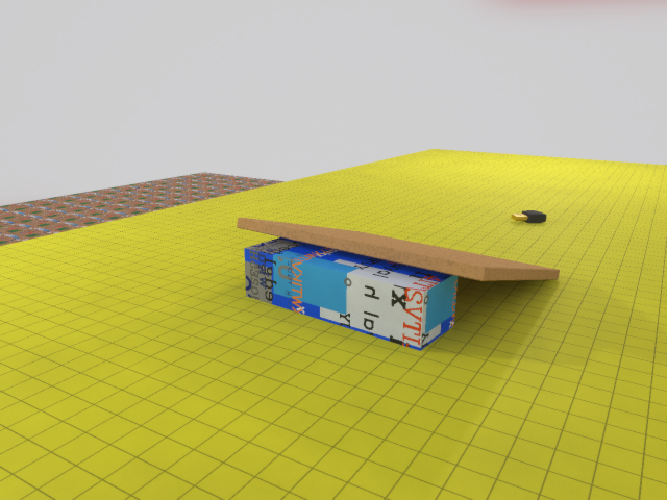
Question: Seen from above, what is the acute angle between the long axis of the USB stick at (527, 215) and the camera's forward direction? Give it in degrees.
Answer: 82°

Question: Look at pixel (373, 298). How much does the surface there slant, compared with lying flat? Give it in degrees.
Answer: 90°

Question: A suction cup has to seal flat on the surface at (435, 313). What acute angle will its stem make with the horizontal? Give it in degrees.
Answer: 0°

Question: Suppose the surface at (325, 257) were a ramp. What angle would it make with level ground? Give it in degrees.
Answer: 0°

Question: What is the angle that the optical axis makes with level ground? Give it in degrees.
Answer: 16°

